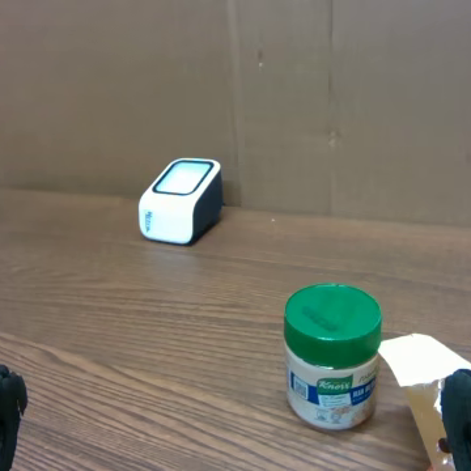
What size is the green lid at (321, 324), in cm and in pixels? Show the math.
Physical size: about 6.0 cm
Edge pixels: (286, 323), (380, 328)
Size in the image = sqrt((380 - 286)^2 + (328 - 323)^2) = 94 px
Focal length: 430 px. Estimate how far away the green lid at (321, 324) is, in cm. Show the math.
Distance = focal length * physical size / size in the image = 430 * 6.0 / 94 = 27.4 cm
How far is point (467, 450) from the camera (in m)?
0.088
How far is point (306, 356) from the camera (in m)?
0.276
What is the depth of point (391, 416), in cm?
30.4
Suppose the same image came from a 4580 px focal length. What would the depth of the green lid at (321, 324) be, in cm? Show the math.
Distance = focal length * physical size / size in the image = 4580 * 6.0 / 94 = 292.3 cm
